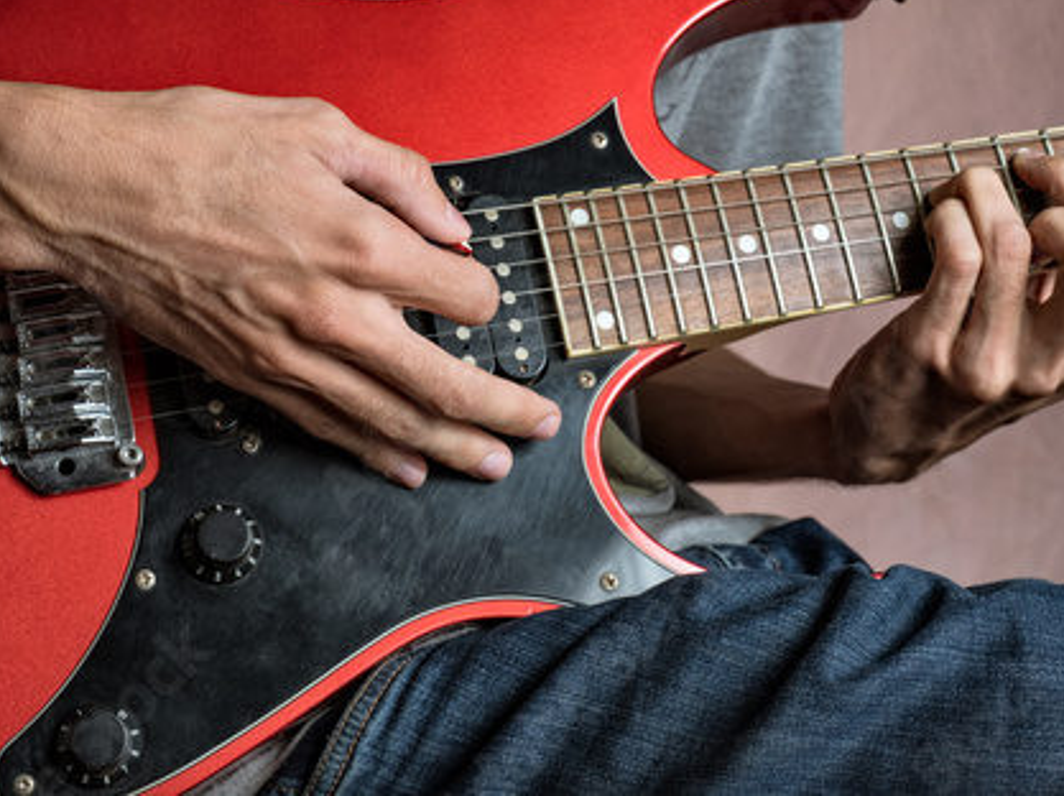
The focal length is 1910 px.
The actual length of the black pickguard is close to 31.0 cm.
Along the camera's viewing axis, the guitar bridge is 65.8 cm out.
